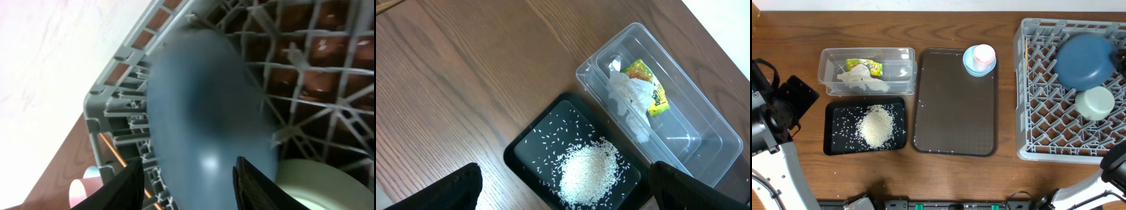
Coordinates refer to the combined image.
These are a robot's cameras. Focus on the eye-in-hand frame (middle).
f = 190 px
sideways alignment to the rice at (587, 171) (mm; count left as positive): -50
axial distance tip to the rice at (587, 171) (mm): 228
